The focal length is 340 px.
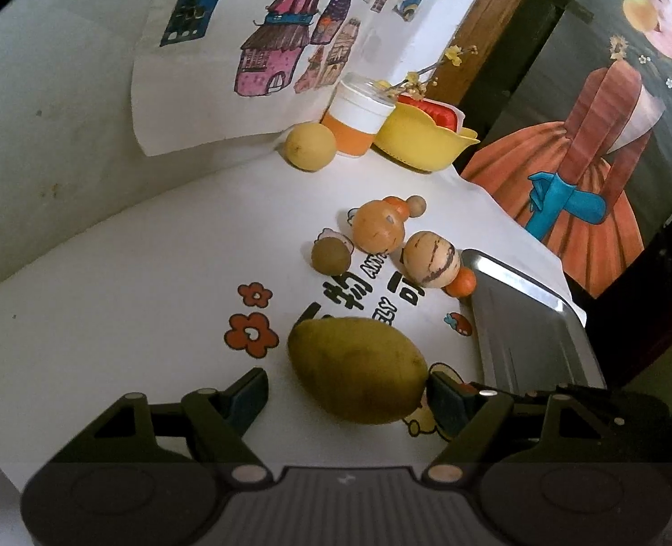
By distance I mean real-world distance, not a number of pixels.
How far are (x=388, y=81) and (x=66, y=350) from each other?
2.265 feet

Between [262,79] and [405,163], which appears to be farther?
[405,163]

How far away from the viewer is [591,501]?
3.6cm

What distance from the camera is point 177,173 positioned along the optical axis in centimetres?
24.4

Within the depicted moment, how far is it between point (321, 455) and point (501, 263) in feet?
1.079

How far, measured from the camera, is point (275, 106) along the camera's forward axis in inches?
11.74

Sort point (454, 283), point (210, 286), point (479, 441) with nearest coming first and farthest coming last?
point (479, 441) → point (210, 286) → point (454, 283)

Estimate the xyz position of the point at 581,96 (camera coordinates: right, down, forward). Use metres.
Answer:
(0.636, -0.481, 0.609)

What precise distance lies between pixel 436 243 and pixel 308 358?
0.167 m

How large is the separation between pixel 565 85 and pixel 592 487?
0.962 meters

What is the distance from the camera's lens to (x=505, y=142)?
77.4cm

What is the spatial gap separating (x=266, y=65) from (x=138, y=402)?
0.904ft

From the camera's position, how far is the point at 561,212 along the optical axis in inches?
30.88

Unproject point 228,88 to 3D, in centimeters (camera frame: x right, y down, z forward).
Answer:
(-8.7, -14.8, 22.9)

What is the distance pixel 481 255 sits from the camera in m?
0.372

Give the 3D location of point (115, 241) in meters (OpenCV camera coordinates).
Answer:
(-0.145, -0.023, 0.185)

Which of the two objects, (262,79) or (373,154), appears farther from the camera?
(373,154)

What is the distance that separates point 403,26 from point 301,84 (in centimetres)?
32.9

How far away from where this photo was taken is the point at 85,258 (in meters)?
0.164

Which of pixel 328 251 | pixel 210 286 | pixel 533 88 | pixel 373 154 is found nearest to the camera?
pixel 210 286

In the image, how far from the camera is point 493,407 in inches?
3.36

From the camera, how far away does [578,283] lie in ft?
2.779

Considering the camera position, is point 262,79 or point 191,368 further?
point 262,79
